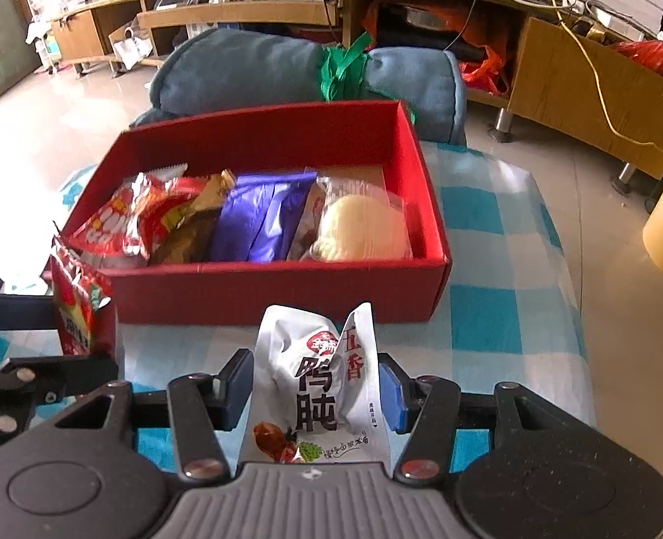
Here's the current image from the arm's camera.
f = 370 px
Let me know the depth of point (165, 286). 8.5 in.
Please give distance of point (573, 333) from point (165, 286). 11.7 in.
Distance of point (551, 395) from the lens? 8.5 in.
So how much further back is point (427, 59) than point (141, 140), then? 2.6 in.
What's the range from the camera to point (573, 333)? 9.4 in.
